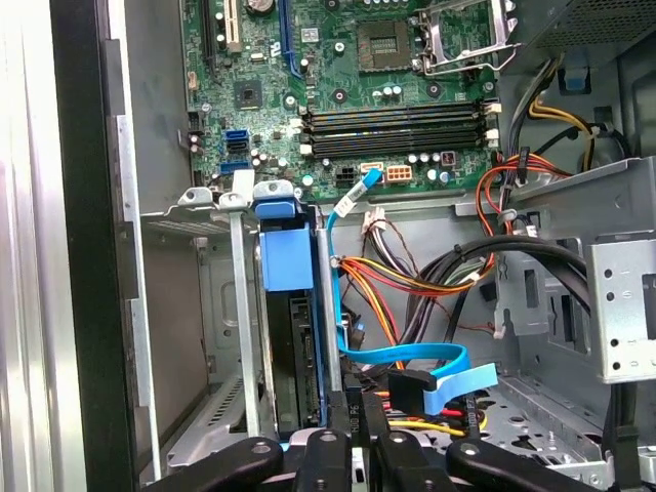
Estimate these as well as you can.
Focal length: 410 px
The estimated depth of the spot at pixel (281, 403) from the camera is 7.1in.
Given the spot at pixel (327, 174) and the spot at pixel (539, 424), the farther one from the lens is the spot at pixel (327, 174).
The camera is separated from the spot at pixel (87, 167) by 6.3in.
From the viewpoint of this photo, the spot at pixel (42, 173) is 13.1in away.
